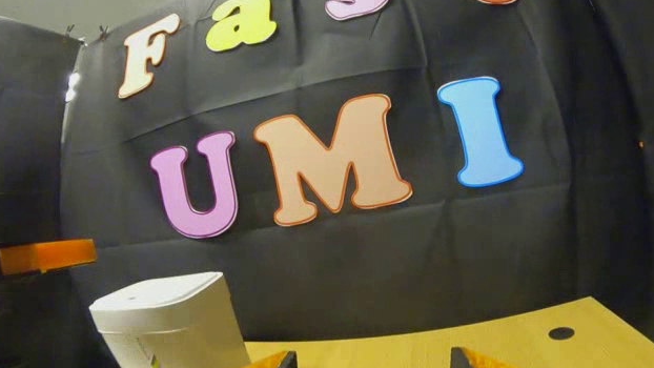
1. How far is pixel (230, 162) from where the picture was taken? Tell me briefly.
It's 86.9 cm away.
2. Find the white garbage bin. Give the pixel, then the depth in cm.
(168, 335), 38.2 cm
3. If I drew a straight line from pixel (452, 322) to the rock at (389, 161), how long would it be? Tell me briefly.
I can't see the rock here.
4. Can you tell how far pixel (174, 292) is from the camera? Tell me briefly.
Estimated at 44.5 cm.
